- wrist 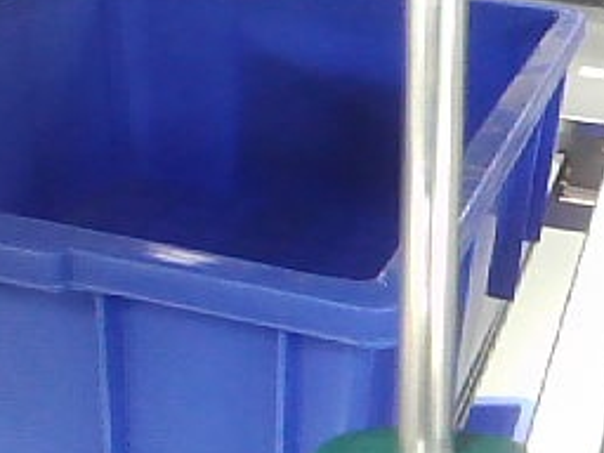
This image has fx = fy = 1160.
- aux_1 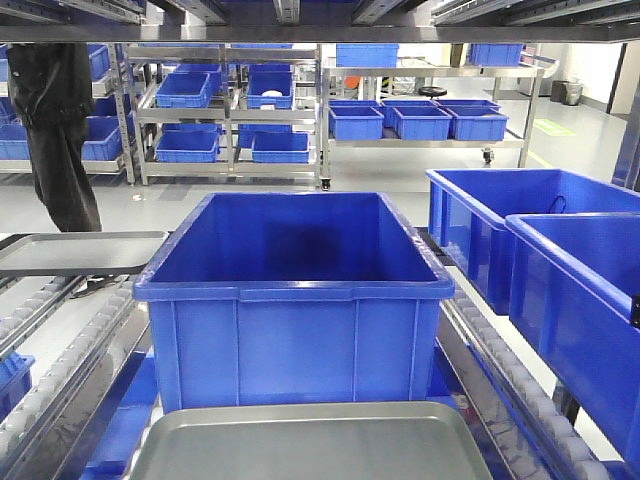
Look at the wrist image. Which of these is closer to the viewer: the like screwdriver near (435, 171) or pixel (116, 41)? the like screwdriver near (435, 171)
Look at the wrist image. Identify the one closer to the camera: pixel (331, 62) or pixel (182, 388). pixel (182, 388)
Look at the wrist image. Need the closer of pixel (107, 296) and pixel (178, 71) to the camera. pixel (107, 296)
